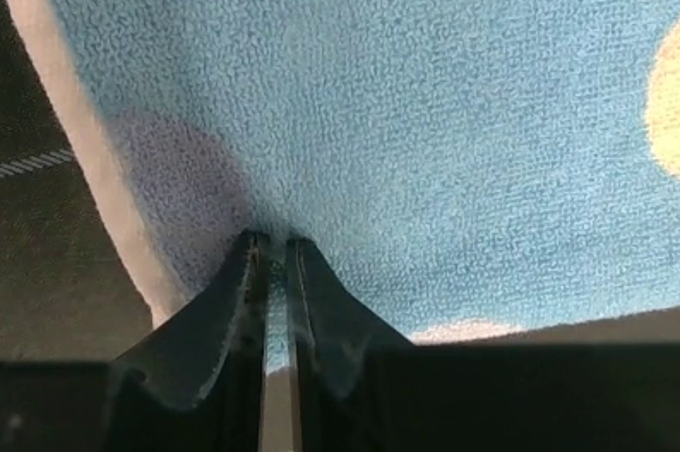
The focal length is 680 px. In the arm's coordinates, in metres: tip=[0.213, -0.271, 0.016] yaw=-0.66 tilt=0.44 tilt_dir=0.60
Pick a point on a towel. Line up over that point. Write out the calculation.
Towel: at (482, 26)
Where the gripper would land: (275, 253)
Gap right in the picture ≈ 0.035 m
Gap up in the picture ≈ 0.053 m
Picture right, in the arm's axes = (cos(yaw), sin(yaw)) = (cos(-0.66), sin(-0.66)) = (0.790, -0.613)
Picture up, in the arm's axes = (-sin(yaw), cos(yaw)) = (0.613, 0.790)
Move = gap right · picture right + gap up · picture up = 0.035 · (0.790, -0.613) + 0.053 · (0.613, 0.790) = (0.060, 0.020) m
New position = tip + move = (0.213, -0.271) + (0.060, 0.020) = (0.273, -0.251) m
Distance to move = √(0.060² + 0.020²) = 0.063 m
Lined up already (within 0.02 m)? 0.063 ≥ 0.02, so no
